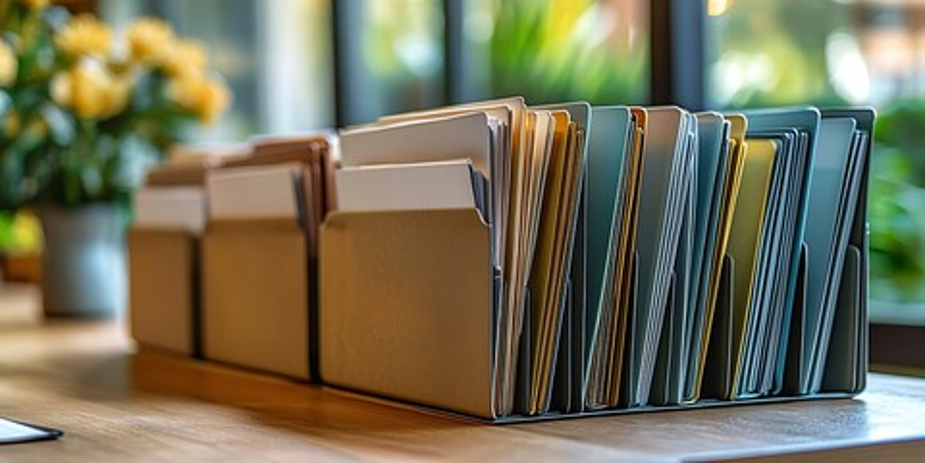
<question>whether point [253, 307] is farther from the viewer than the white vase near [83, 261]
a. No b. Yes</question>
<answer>a.</answer>
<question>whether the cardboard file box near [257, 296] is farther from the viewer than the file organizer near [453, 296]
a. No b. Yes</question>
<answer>b.</answer>
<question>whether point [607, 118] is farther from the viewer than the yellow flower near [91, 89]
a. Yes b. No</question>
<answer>b.</answer>
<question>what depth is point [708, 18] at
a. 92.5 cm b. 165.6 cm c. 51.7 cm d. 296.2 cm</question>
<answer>d.</answer>
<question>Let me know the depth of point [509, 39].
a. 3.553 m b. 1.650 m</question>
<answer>a.</answer>
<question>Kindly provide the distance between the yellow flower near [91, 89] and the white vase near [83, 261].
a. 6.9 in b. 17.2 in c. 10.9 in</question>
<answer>c.</answer>
